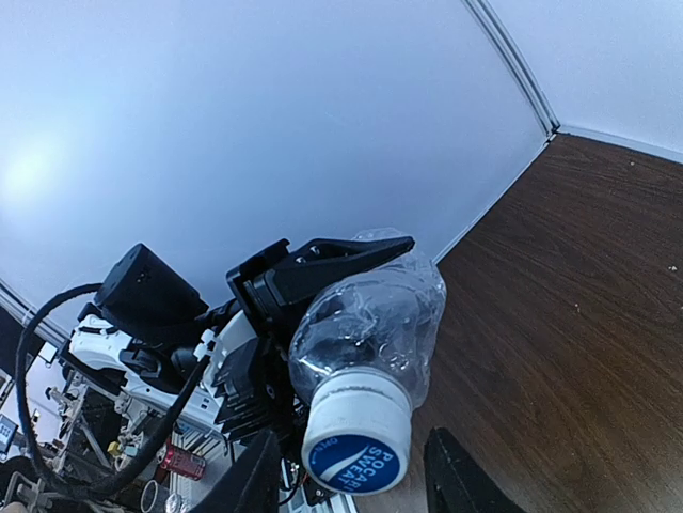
> Set down on a tray, which would leave less free space on it, the bottle at (364, 341) or the cap at (356, 440)?
Options: the cap | the bottle
the bottle
> If the bottle at (364, 341) and the cap at (356, 440) were moved into a crowded drawer, which would need the larger clear patch, the bottle at (364, 341) or the cap at (356, 440)?
Options: the bottle | the cap
the bottle
> If a fog effect that thickens with distance were added to this image, which of the cap at (356, 440) or the bottle at (364, 341) would look more washed out?
Options: the cap | the bottle
the bottle
